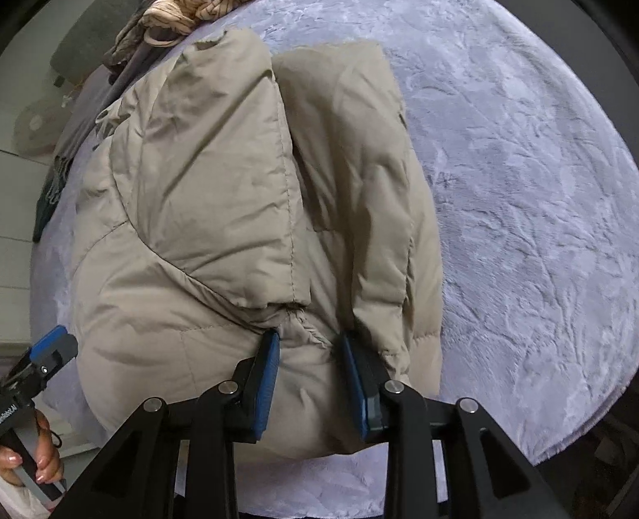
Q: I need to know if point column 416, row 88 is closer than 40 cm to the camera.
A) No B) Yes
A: B
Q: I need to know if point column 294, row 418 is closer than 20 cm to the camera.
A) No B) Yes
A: B
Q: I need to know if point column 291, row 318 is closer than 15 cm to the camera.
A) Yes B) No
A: A
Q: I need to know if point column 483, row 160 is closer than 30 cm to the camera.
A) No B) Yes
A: B
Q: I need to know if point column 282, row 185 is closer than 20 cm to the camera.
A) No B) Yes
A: B
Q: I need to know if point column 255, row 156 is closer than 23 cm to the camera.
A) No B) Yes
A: B
